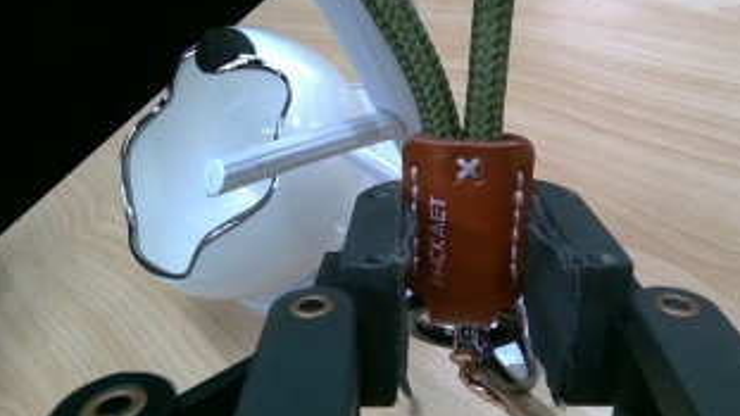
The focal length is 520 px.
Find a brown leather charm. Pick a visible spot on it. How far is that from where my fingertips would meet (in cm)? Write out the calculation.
Where the fingertips would meet: at (463, 236), depth ≈ 11.2 cm
Brown leather charm: at (467, 179), depth ≈ 8.0 cm
Forward = object depth − fingertip depth = 8.0 − 11.2 = -3.2 cm
Right of the fingertips ≈ -0.2 cm
Down from the fingertips ≈ -1.1 cm
Total distance = √(forward² + right² + down²) = √((-3.2)² + (-0.2)² + (-1.1)²) = 3.4 cm
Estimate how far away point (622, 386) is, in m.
0.074
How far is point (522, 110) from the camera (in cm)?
30.9
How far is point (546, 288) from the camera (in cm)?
8.3
